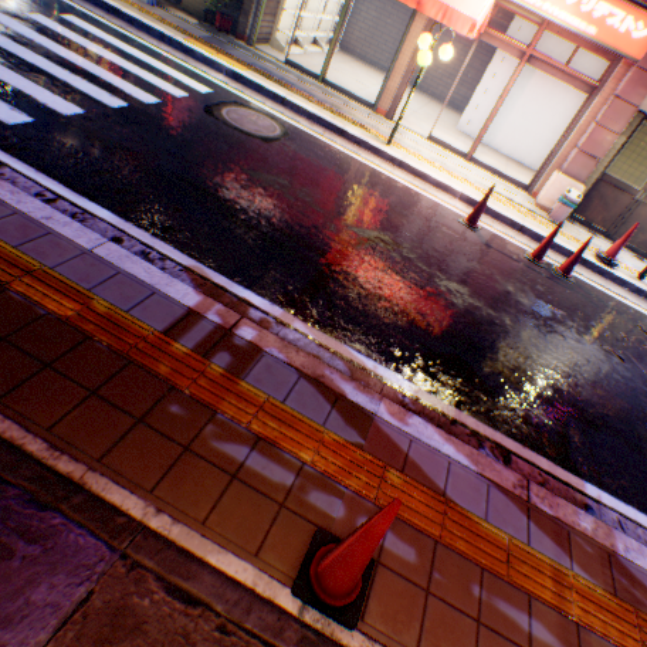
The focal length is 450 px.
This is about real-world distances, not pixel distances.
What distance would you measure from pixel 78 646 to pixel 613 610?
326cm

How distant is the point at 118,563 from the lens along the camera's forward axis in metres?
2.40

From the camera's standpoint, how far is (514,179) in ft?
34.1

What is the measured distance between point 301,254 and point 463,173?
6000 mm

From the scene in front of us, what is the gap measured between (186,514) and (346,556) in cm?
93

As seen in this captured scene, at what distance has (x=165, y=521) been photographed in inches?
106

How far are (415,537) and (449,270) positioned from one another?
4.22m

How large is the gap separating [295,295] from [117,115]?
3.96 metres

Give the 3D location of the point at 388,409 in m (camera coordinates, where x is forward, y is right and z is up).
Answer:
(3.82, 0.55, -0.69)

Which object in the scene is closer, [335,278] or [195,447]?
[195,447]

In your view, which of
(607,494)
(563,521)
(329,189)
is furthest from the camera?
(329,189)

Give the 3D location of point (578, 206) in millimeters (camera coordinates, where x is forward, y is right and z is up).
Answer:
(9718, 5827, 2688)

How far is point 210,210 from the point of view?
542 centimetres

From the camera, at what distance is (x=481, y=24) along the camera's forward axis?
8.60 m

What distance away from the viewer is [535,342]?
5.87 meters

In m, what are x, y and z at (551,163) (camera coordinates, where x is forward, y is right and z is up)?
(9.75, 5.26, 3.69)

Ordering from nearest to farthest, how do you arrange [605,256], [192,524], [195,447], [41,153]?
[192,524]
[195,447]
[41,153]
[605,256]

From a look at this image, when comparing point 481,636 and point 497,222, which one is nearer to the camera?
point 481,636

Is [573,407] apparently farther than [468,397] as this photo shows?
Yes

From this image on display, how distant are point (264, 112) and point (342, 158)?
5.92 ft

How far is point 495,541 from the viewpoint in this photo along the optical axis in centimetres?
327

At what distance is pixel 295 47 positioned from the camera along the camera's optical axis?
1263cm

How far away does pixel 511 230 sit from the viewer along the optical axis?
8.66 meters
